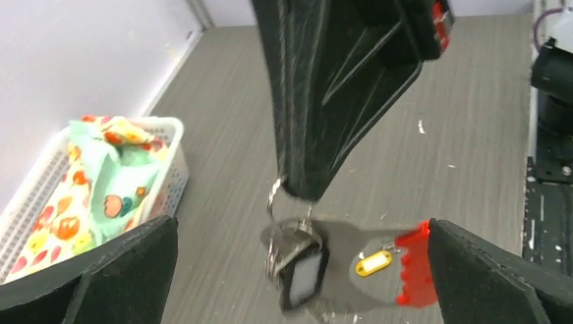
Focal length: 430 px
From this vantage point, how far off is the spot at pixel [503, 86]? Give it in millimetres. I'd estimate 656 millimetres.
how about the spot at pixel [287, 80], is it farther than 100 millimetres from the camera Yes
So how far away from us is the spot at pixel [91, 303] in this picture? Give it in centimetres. It's 9.2 centimetres away.
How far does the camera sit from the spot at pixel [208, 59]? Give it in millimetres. Looks like 959 millimetres.
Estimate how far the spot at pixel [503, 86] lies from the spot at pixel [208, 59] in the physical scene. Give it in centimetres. 60.7 centimetres or so.
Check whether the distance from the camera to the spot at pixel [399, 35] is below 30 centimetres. Yes
